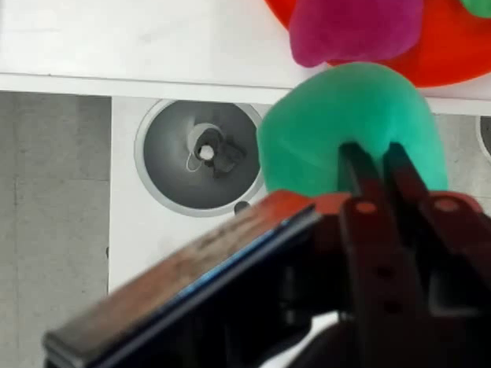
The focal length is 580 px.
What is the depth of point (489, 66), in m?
0.290
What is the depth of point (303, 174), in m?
0.169
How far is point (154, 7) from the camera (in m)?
0.296
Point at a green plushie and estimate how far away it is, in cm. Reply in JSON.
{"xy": [359, 104], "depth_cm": 16.9}
